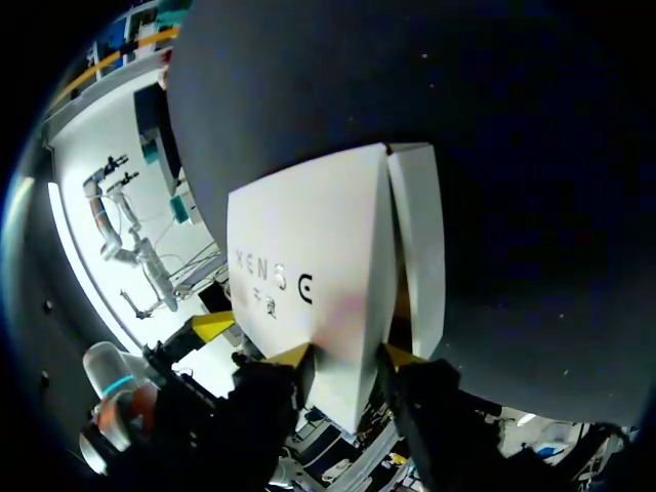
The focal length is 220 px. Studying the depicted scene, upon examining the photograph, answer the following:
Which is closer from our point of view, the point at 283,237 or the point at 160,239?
the point at 283,237

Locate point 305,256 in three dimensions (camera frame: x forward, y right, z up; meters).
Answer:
(0.114, -0.020, 0.003)

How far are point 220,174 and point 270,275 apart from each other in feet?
0.842

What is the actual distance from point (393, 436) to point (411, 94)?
101.5cm

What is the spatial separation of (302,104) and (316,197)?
0.083m

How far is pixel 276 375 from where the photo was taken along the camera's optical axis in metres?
0.071

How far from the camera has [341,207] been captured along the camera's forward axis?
0.303 feet

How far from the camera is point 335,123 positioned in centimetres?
11.5

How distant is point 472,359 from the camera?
0.145 meters

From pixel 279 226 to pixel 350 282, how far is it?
0.065m

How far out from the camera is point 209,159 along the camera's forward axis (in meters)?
0.294

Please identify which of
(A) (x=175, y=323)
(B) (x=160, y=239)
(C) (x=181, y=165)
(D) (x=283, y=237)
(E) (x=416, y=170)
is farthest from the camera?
(A) (x=175, y=323)

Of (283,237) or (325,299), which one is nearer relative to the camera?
(325,299)

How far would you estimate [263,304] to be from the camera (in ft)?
0.537

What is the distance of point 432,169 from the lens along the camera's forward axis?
0.088m

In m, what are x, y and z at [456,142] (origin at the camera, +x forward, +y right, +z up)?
(0.078, 0.053, 0.056)

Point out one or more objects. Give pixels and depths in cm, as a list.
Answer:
- white box (309, 256): 11.2 cm

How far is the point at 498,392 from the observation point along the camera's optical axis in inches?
5.48
